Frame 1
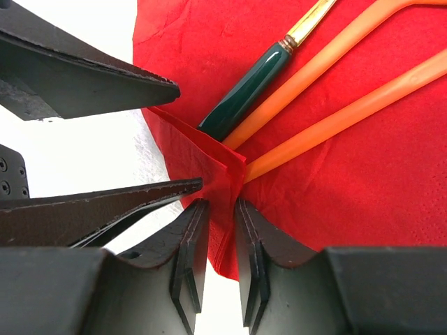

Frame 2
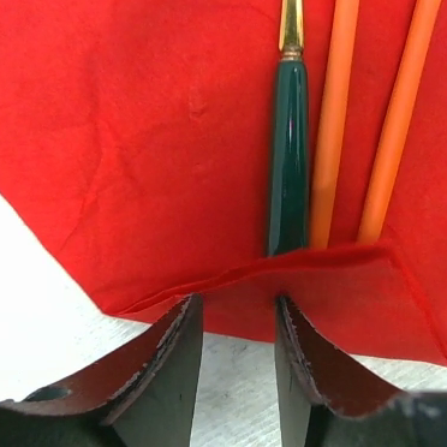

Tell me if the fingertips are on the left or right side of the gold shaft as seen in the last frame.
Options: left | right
left
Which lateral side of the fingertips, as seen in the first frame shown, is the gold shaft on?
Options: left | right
right
